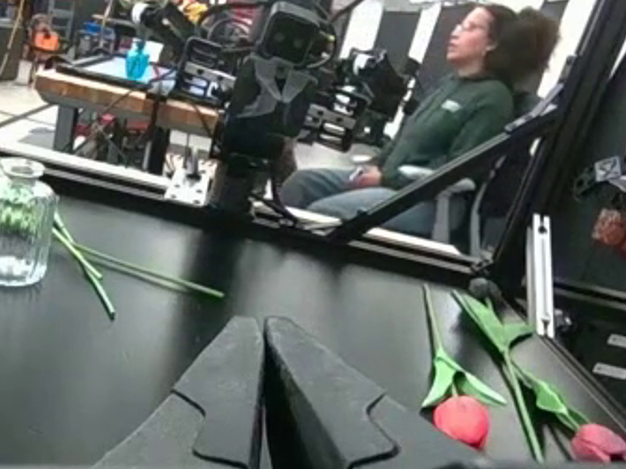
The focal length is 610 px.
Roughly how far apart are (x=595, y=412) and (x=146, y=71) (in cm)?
183.9

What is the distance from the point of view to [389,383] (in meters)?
0.504

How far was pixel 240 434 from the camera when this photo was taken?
0.208ft

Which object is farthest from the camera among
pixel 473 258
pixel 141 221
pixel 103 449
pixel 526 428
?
pixel 473 258

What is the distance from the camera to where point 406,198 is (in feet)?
2.578

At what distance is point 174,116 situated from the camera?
68.26 inches

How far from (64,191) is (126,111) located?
3.475 feet

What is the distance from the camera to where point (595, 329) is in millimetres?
848

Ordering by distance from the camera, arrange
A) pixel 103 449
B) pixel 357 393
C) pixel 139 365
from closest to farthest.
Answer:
1. pixel 357 393
2. pixel 103 449
3. pixel 139 365

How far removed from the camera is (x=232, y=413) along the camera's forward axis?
0.223ft

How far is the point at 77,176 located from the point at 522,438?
57.3cm

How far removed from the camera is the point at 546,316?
0.711m

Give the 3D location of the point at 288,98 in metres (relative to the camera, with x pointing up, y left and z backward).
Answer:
(0.122, 0.024, -0.548)

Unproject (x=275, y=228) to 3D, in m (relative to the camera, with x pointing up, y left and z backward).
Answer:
(0.007, 0.049, -0.760)

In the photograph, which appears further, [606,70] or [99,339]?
[606,70]

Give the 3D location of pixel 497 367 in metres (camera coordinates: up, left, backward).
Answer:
(-0.123, -0.167, -0.593)

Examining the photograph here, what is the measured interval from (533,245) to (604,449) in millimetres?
349

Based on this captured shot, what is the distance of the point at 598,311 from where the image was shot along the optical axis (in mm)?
839

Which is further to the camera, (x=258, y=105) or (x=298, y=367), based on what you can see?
(x=258, y=105)

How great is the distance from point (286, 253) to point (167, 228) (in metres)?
0.145

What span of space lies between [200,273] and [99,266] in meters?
0.102

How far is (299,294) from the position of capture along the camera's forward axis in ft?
2.048

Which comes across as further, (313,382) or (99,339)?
(99,339)
